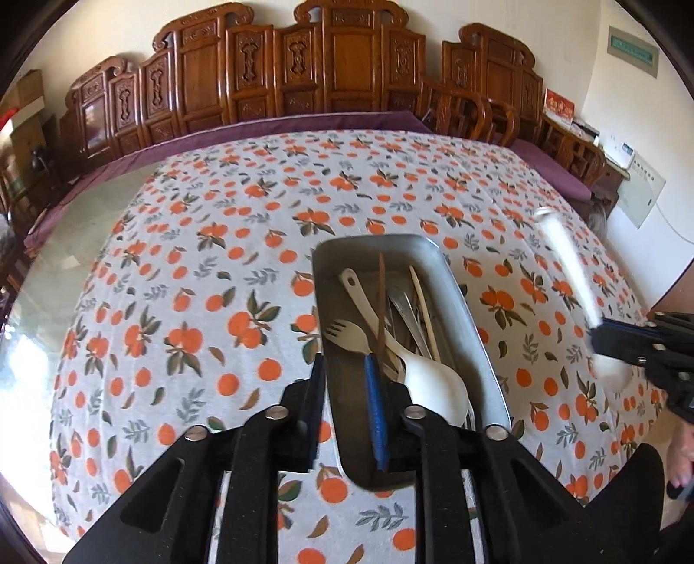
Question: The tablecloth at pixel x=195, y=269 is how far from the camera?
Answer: Measured from the camera, the tablecloth at pixel x=195, y=269 is 11.3 inches away.

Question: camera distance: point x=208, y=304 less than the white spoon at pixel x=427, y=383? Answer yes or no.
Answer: No.

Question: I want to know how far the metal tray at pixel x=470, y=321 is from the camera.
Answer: The distance from the camera to the metal tray at pixel x=470, y=321 is 7.8 inches.

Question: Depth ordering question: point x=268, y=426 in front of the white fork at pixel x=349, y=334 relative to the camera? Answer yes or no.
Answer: Yes.

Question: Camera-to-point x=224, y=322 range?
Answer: In this image, the depth of point x=224, y=322 is roughly 9.8 inches.

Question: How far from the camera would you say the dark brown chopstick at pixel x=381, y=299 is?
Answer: The z-distance from the camera to the dark brown chopstick at pixel x=381, y=299 is 10.2 inches.

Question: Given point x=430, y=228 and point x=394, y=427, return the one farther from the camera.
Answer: Given point x=430, y=228 and point x=394, y=427, the farther one from the lens is point x=430, y=228.

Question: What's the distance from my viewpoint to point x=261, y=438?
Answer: The camera sees point x=261, y=438 at a depth of 2.6 inches.

